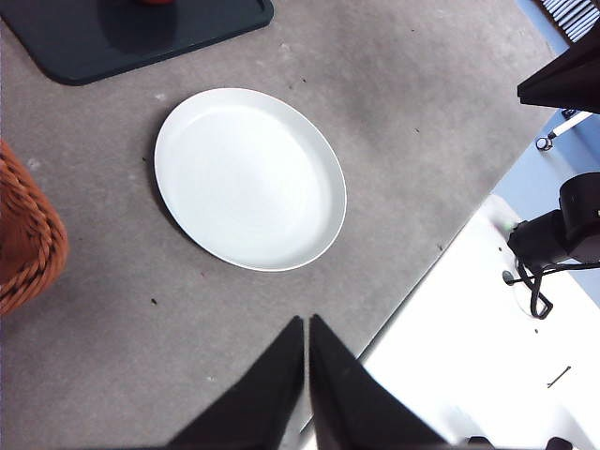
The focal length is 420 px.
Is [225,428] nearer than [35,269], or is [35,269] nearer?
[225,428]

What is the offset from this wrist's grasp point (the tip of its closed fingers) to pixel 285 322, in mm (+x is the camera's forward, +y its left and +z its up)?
(247, 20, -55)

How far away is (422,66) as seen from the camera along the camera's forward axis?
618 millimetres

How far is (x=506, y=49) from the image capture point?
2.501 feet

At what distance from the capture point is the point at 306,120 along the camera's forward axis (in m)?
0.443

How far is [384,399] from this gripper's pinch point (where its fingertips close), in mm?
47

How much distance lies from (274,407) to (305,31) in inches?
20.62

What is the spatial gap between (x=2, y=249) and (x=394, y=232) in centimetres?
35.1

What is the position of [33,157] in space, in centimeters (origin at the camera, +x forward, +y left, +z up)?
(32.2, 20.6, 5.2)

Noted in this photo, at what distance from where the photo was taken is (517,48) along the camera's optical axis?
78.5 cm

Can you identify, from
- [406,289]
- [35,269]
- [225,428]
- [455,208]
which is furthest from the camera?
[455,208]

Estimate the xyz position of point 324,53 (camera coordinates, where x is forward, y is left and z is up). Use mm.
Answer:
(526, -22, 212)

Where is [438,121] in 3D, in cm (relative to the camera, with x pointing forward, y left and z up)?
(58.6, -18.0, 14.3)

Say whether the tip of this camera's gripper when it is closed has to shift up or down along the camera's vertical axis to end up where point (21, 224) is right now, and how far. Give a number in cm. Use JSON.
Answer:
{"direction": "up", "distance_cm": 3.0}

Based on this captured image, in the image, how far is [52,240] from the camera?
0.825 ft

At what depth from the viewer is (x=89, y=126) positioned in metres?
0.351

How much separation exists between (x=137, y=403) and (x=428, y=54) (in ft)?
1.935

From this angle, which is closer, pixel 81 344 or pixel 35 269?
pixel 35 269

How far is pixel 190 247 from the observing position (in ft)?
1.162

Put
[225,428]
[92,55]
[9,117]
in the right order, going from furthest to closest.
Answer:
[92,55] > [9,117] > [225,428]

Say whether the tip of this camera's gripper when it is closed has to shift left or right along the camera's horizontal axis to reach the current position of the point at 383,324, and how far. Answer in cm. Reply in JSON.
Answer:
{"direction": "right", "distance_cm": 7.4}

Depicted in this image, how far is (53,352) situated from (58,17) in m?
0.281

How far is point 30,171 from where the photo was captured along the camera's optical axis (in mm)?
317

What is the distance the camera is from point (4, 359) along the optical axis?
0.884 feet

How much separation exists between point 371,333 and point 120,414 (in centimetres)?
22.3

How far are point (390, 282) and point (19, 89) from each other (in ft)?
1.212

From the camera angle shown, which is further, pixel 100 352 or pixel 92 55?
pixel 92 55
